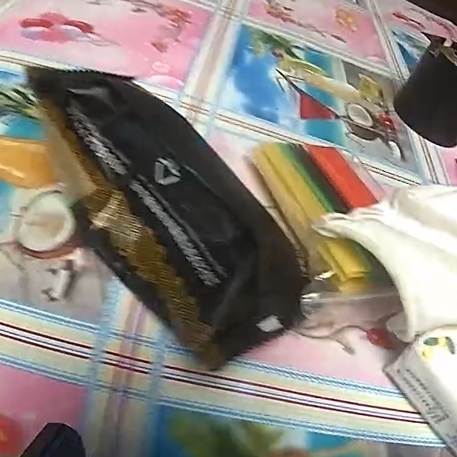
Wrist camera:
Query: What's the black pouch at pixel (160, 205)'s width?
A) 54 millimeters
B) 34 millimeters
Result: A
